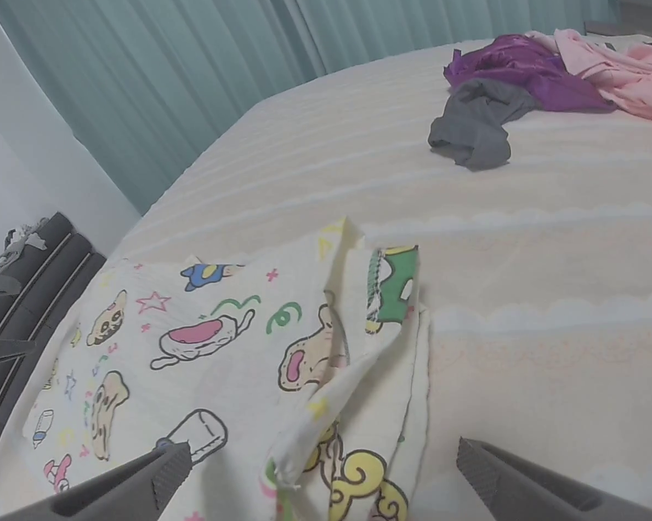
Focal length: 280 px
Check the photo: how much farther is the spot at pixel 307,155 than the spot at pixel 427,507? 303 mm.
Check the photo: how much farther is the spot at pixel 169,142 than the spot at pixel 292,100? 770 mm.
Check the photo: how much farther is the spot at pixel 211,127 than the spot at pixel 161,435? 1458 mm.
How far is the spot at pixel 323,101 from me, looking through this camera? 641 mm.
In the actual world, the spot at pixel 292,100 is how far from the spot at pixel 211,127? 954 mm.
